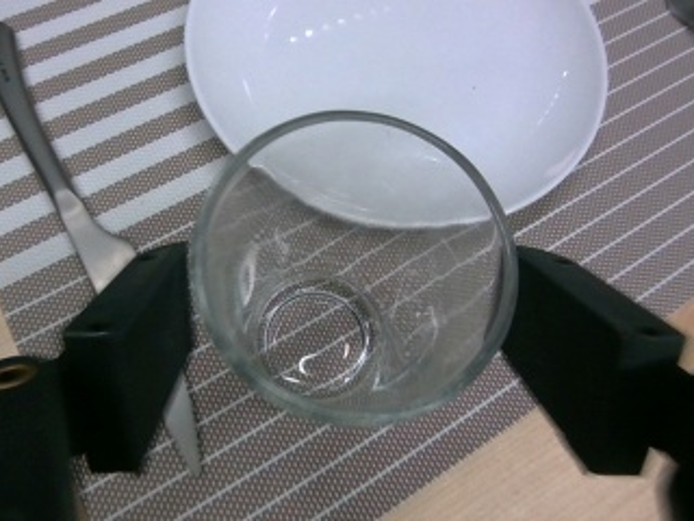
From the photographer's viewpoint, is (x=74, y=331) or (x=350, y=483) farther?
(x=350, y=483)

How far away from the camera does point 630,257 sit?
22.3cm

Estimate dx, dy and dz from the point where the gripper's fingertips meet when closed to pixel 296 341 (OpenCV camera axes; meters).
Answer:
(-0.019, 0.024, 0.071)

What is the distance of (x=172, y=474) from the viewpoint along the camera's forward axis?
0.556 ft

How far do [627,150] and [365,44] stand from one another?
13.8 centimetres

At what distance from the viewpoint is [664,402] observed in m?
0.076

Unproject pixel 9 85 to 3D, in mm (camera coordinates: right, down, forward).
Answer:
(-158, -82, 205)

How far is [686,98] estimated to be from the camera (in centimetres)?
25.6

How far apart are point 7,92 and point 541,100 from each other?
0.251 metres

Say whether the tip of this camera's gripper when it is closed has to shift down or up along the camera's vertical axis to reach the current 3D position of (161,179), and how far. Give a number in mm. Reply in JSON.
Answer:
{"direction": "up", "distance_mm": 44}

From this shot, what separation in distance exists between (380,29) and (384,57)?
0.057ft

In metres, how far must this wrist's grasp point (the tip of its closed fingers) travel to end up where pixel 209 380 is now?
0.095

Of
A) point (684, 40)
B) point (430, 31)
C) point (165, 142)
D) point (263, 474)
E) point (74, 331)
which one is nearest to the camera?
point (74, 331)

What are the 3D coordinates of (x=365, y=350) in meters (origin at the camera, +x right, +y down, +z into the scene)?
(0.007, 0.035, 0.185)

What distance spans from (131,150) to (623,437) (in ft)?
0.681

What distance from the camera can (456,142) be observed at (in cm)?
22.4

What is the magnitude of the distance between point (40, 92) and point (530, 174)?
9.04 inches

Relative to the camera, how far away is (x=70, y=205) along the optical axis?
7.58 inches

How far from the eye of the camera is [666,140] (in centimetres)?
24.6

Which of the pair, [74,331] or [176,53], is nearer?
[74,331]

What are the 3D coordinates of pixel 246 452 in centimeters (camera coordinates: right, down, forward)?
(-3.8, 7.3, 17.5)

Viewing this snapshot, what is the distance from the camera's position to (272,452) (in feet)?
0.580

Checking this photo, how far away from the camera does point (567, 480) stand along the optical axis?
0.621 ft

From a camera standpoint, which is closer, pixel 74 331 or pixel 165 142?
pixel 74 331

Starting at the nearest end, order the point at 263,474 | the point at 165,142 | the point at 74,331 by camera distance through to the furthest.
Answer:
the point at 74,331, the point at 263,474, the point at 165,142

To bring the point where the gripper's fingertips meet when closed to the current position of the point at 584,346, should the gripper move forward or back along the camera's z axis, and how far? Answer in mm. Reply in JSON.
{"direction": "back", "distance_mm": 34}

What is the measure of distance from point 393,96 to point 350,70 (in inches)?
0.99
